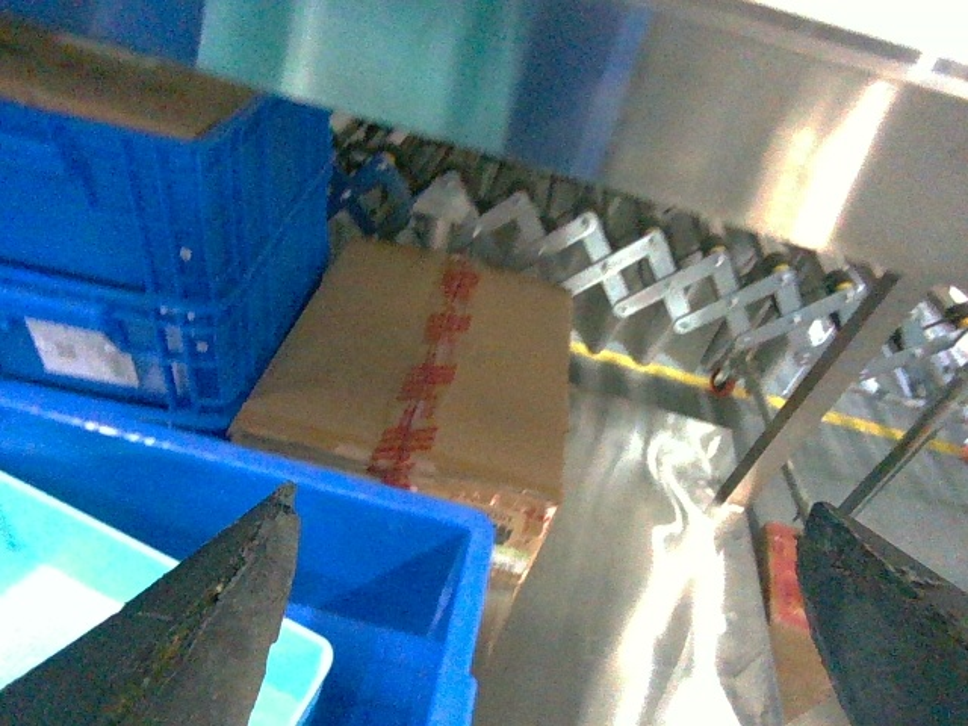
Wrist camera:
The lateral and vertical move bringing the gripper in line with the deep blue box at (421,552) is 6.4 centimeters to the left and 27.4 centimeters down.
